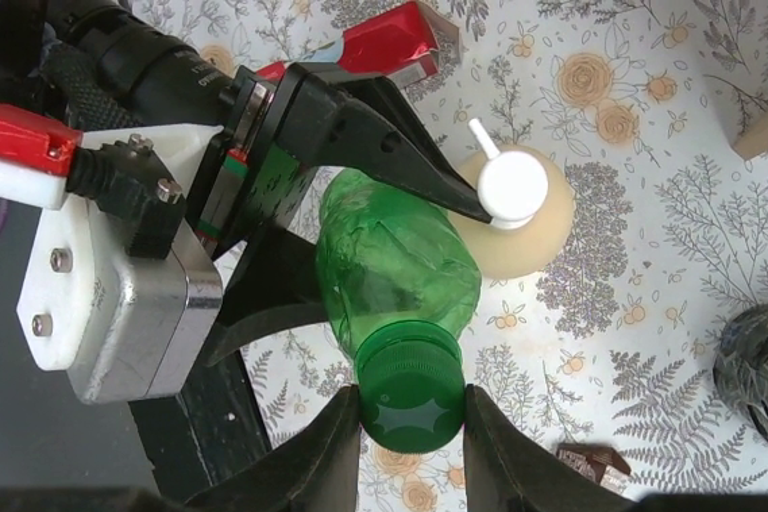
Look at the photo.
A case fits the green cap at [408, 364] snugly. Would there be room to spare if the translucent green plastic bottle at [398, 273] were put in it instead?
No.
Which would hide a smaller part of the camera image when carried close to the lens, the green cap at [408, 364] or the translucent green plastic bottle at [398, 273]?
The green cap.
